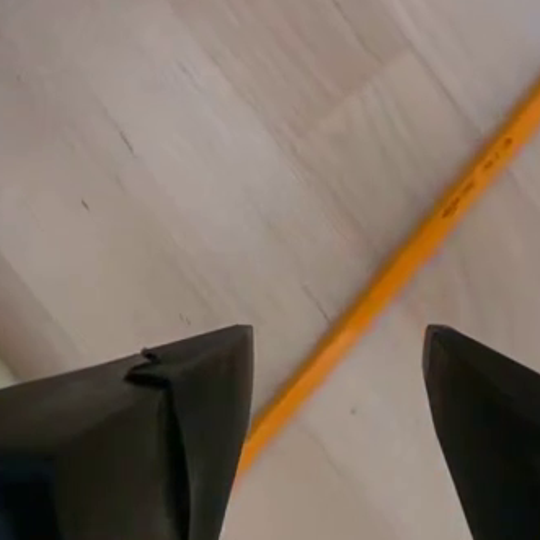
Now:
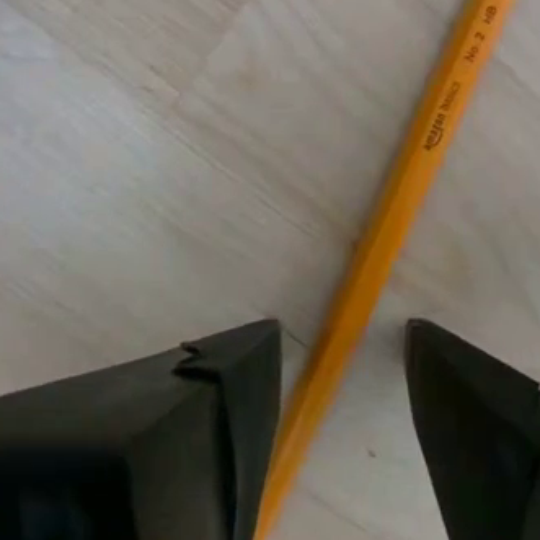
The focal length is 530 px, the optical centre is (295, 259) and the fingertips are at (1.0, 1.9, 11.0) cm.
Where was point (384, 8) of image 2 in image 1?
[440, 118]
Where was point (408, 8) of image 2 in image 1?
[457, 122]
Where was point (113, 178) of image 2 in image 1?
[240, 180]
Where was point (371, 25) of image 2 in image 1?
[430, 127]
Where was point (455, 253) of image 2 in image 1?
[445, 290]
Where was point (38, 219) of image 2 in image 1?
[185, 193]
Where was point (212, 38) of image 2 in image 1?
[327, 109]
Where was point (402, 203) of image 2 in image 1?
[417, 248]
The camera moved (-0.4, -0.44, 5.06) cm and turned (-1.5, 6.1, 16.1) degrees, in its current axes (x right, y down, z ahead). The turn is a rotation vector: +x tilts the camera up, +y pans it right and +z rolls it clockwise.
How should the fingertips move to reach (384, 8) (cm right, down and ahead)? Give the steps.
Match in image 1: (440, 118)
Lens distortion: small
With the camera's turn undone = (440, 118) rotated by (1.5, -6.1, -16.1) degrees = (337, 79)
Shift in y = 79 - 8 = 71 px
Pixels from centre = 79 - 259 = -180 px
Depth = (focal length * move down - pixels from centre * move ahead) / shift = (530 * (-0.44) - (-180) * 5.06) / 71 = (-233.2 - (-910.8)) / 71 = 677.6 / 71 = 9.5 cm
Right of the camera = (x - centre x) * depth / focal length = (384 - 295) * 9.5 / 530 = 1.6 cm
Down from the camera = (y - centre y) * depth / focal length = (8 - 259) * 9.5 / 530 = -4.5 cm
From the fingertips = (right, down, depth) - fingertips = (1.6, -4.5, 9.5) - (1.0, 1.9, 11.0) = (0.6, -6.4, -1.5) cm
Between the fingers? no
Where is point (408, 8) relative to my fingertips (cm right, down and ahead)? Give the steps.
Match in image 1: (457, 122)
Lens distortion: small
With the camera's turn undone = (457, 122) rotated by (1.5, -6.1, -16.1) degrees = (354, 79)
Shift in y = 79 - 8 = 71 px
Pixels from centre = 79 - 259 = -180 px
Depth = (focal length * move down - pixels from centre * move ahead) / shift = (530 * (-0.44) - (-180) * 5.06) / 71 = (-233.2 - (-910.8)) / 71 = 677.6 / 71 = 9.5 cm
Right of the camera = (x - centre x) * depth / focal length = (408 - 295) * 9.5 / 530 = 2.0 cm
Down from the camera = (y - centre y) * depth / focal length = (8 - 259) * 9.5 / 530 = -4.5 cm
From the fingertips = (right, down, depth) - fingertips = (2.0, -4.5, 9.5) - (1.0, 1.9, 11.0) = (1.0, -6.4, -1.5) cm
Between the fingers? no
